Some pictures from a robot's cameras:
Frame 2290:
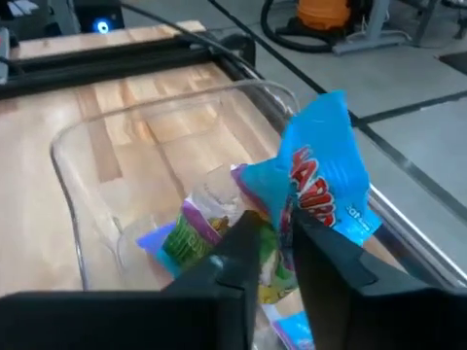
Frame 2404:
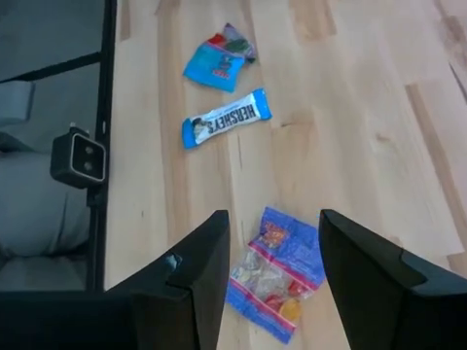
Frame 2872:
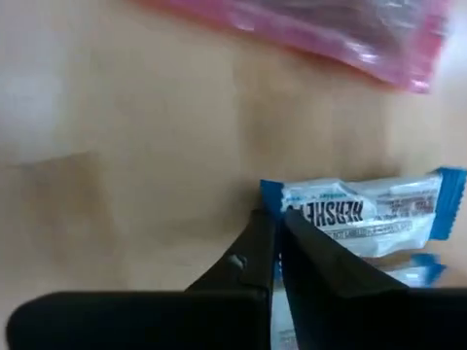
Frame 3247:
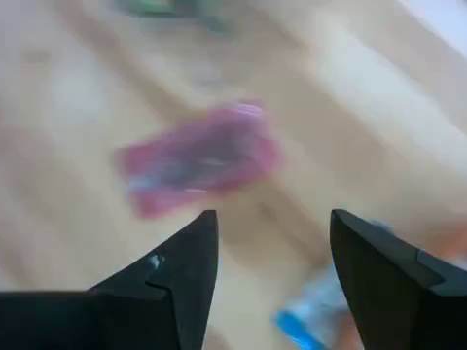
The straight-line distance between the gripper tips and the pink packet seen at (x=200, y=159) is 133 mm.
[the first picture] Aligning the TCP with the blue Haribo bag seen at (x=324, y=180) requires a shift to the right.
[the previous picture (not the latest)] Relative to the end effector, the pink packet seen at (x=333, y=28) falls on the right.
